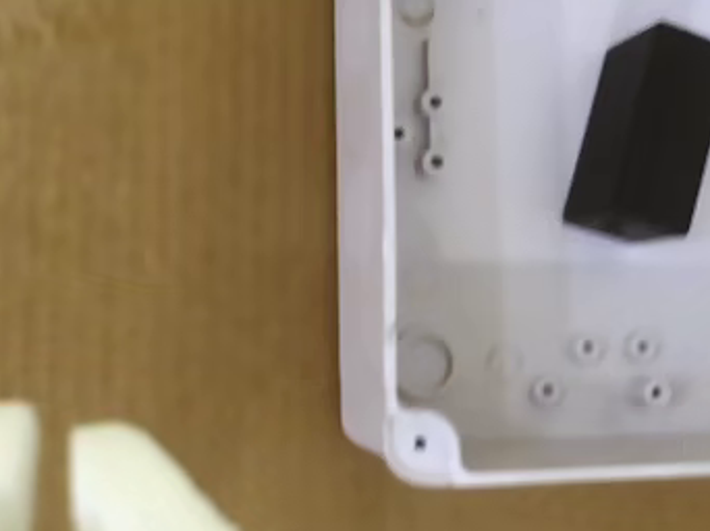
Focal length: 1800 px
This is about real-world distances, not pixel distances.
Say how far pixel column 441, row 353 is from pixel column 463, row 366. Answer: 0.004 m
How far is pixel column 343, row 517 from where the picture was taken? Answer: 0.277 m
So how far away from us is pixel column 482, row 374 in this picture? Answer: 0.278 m
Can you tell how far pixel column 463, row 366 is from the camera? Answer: 0.278 m
